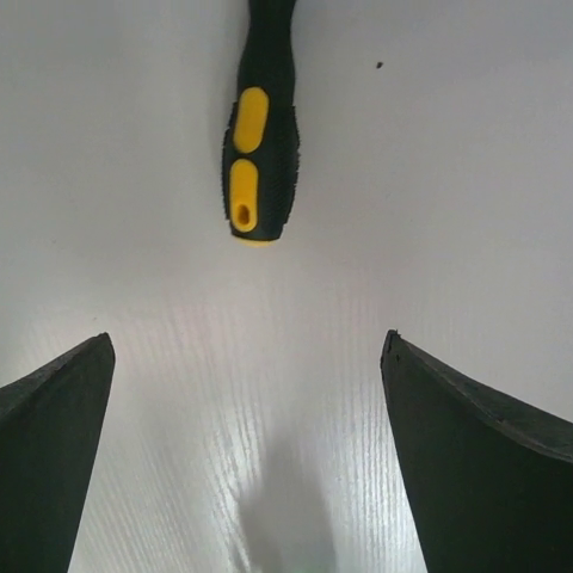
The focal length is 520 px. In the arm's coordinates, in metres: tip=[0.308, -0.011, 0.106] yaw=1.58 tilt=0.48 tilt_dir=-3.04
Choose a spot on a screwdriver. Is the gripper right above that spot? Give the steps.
Screwdriver: pixel (263, 136)
Spot straight below the gripper: (256, 240)
Error right in the image: about 0.002 m
Error up in the image: about 0.049 m
Image right, in the arm's axes = (cos(yaw), sin(yaw)) = (cos(1.58), sin(1.58)) = (-0.009, 1.000)
Image up, in the arm's axes = (-sin(yaw), cos(yaw)) = (-1.000, -0.009)
Move = error right * image right + error up * image up = 0.002 * (-0.009, 1.000) + 0.049 * (-1.000, -0.009) = (-0.049, 0.002) m
New position = tip + move = (0.308, -0.011) + (-0.049, 0.002) = (0.259, -0.009) m
Distance to move = sqrt((-0.049)^2 + 0.002^2) = 0.049 m
Lined up (within 0.02 m)? 0.049 >= 0.02, so no
